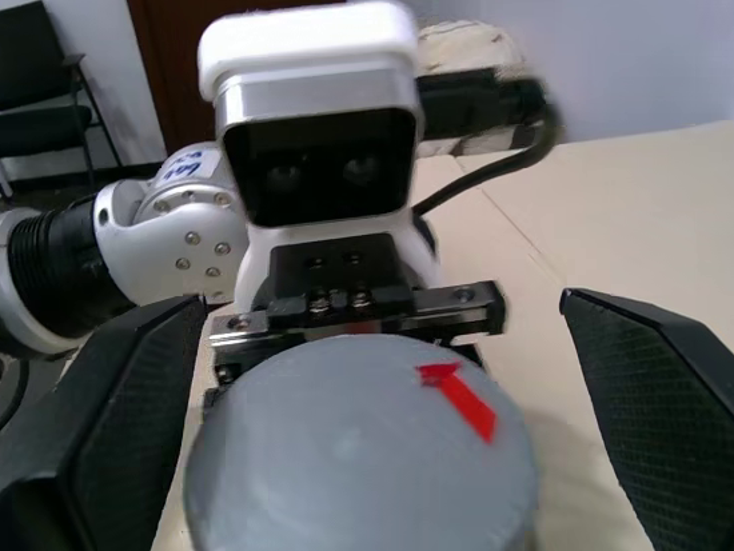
(1) 10 cm: is pixel <663, 520> farther than that from the camera? Return a boolean.
Solution: false
(2) Estimate depth: pixel <267, 398>. Tell me briefly.
Solution: Pixel <267, 398> lies at roughly 8.2 cm from the camera.
(3) Do you think pixel <582, 314> or pixel <110, 352> is closer to the camera? Tell me briefly.
Solution: Comparing pixel <582, 314> and pixel <110, 352>, the smaller distance from the camera belongs to pixel <110, 352>.
(4) What's the range from the camera to pixel <399, 528>? Tell me briefly.
Solution: From the lens, pixel <399, 528> is about 6.5 cm away.
(5) What is the distance between the camera and pixel <299, 522>? Tell me briefly.
Solution: From where the picture was taken, pixel <299, 522> is about 6.5 cm away.
